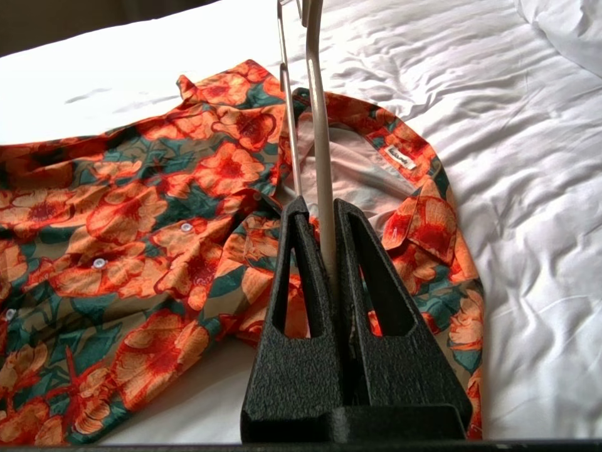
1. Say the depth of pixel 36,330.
~16.3 in
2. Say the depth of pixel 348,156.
~22.9 in
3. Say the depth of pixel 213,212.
~20.2 in
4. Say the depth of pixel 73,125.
~25.2 in
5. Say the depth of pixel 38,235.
~19.2 in
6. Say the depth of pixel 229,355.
~15.9 in
